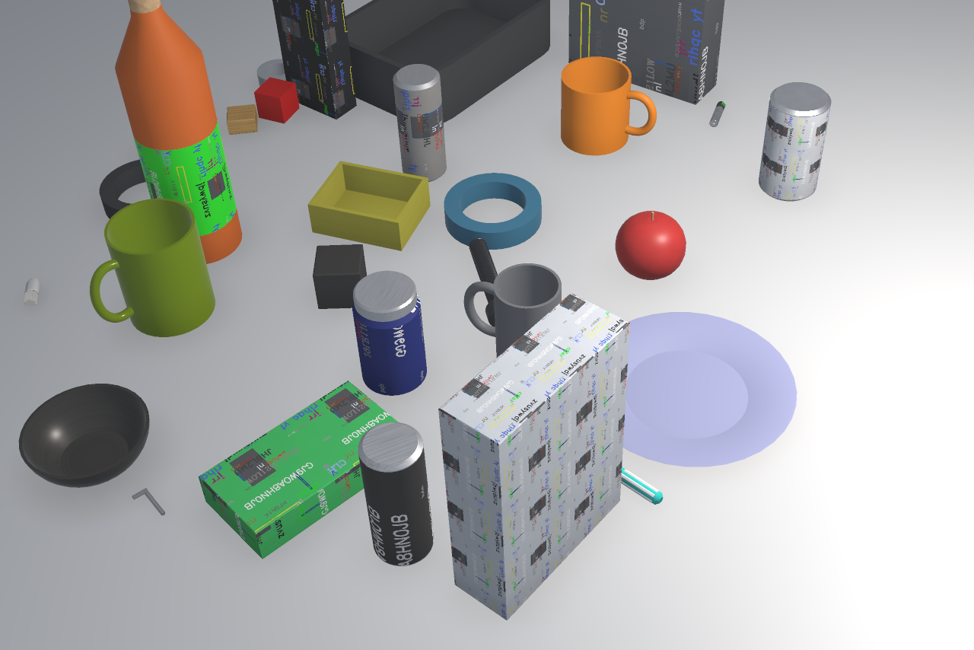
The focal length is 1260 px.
Q: Where along the depth axis is the bowl at (85, 434), counting from the camera in centimetres? Roughly is fine.
A: 121
Q: Estimate the distance between the camera and the bin at (441, 41). In centimetres, please. Roughly is fine.
A: 172
Q: The plate at (703, 390) — depth in centimetres? Roughly is fine.
A: 122
Q: The plate at (703, 390) from the bin at (441, 41), distance in centimetres? Roughly is fine.
A: 72
Q: How far into the scene is the spot at (487, 224), counting from the camera in centimetres? Roughly is fine.
A: 139
Q: How far back from the spot at (581, 474) is the spot at (617, 1) along the optical axis in centimetres? Roughly is fine.
A: 53
Q: Has the spot at (444, 534) got more than 200 centimeters of space between it and the camera?
A: nope
